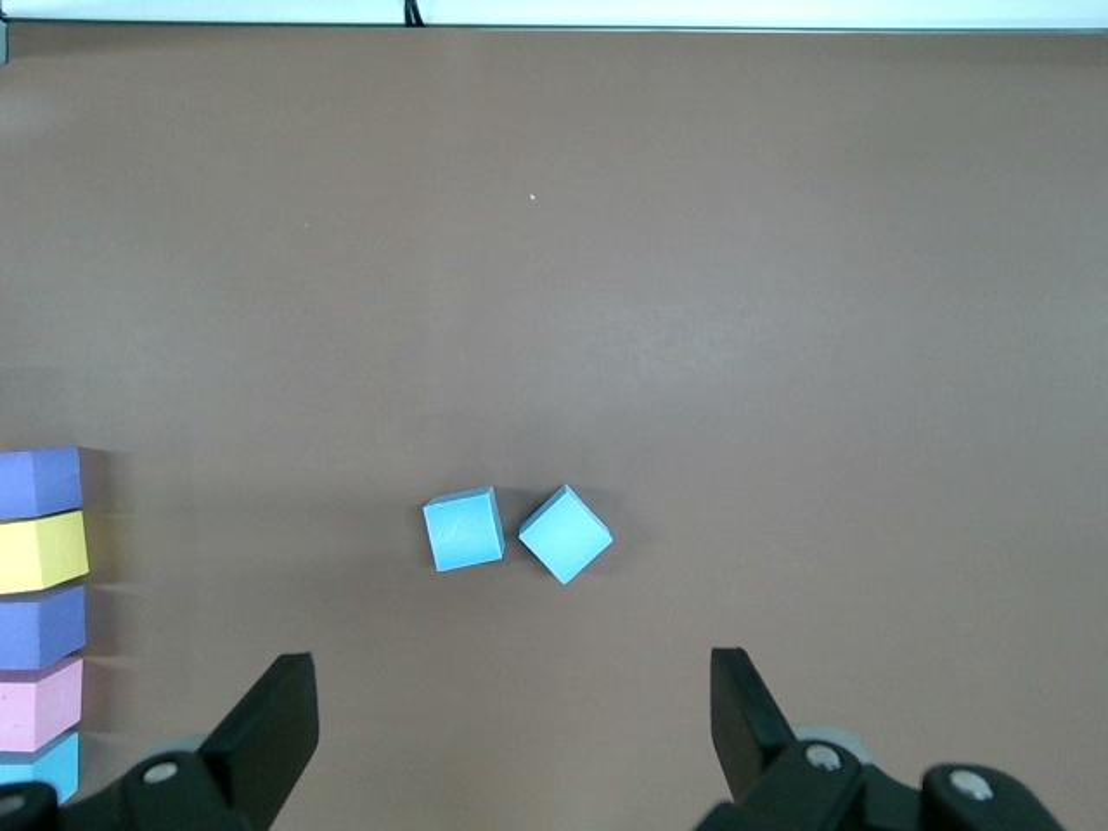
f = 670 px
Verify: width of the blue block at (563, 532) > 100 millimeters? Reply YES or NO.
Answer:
NO
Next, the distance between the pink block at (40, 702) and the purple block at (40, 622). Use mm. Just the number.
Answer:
71
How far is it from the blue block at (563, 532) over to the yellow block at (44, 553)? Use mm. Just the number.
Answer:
470
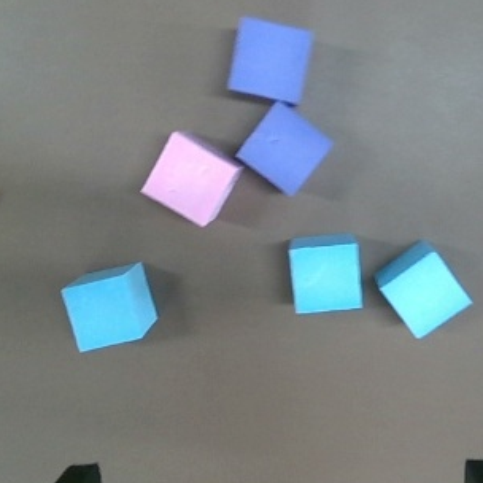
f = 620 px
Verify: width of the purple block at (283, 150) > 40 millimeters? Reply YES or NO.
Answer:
YES
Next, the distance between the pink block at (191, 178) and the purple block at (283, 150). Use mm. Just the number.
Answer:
84
